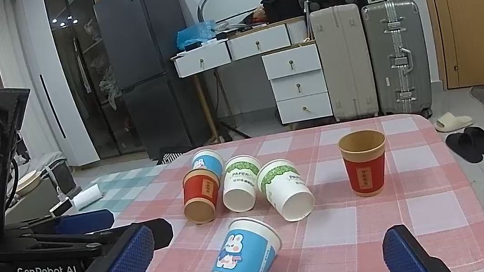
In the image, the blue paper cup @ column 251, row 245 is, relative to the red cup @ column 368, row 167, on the left.
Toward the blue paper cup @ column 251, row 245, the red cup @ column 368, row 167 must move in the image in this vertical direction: down.
